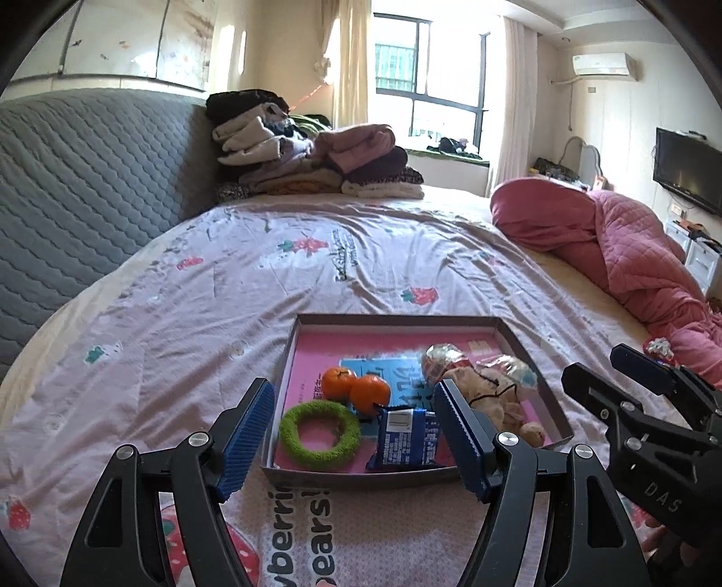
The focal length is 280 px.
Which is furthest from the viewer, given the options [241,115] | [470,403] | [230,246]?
[241,115]

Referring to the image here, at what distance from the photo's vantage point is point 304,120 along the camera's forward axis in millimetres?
1531

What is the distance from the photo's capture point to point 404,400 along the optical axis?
0.29 m

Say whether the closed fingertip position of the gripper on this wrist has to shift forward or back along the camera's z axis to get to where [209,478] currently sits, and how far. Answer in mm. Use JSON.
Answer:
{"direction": "back", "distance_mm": 72}

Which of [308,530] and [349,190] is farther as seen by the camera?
[349,190]

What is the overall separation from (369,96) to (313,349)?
2590mm

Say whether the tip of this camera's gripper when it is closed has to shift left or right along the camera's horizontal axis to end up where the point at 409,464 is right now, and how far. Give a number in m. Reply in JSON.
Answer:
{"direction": "right", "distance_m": 0.044}

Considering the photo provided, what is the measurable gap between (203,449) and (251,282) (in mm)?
451

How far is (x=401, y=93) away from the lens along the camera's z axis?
2.60 m

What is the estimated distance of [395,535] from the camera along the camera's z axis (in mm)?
166

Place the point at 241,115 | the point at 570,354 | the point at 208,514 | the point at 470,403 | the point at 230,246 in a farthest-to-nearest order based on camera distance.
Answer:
the point at 241,115 > the point at 230,246 > the point at 570,354 > the point at 470,403 > the point at 208,514

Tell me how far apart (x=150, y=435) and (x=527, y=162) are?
350.4 cm

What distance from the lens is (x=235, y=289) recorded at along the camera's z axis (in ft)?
1.50

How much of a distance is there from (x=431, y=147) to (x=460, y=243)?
2.58 m

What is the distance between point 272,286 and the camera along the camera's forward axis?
1.560 feet

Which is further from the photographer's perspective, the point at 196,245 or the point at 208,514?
the point at 196,245

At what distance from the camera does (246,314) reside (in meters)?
0.40

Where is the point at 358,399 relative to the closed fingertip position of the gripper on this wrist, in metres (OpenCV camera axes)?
(0.002, 0.053, 0.131)

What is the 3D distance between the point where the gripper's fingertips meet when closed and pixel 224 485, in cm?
8.1

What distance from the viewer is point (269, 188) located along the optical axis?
115.8 cm

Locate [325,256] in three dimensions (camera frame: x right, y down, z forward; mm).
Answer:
(-66, -113, 582)

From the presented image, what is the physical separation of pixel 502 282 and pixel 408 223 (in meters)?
0.36

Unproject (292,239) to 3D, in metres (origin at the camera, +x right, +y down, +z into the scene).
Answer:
(-0.155, -0.167, 0.645)

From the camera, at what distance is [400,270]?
1.821 ft

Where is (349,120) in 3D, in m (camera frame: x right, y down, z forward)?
(-0.069, -1.719, 2.122)

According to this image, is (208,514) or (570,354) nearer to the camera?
(208,514)

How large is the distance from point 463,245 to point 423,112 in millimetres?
3121
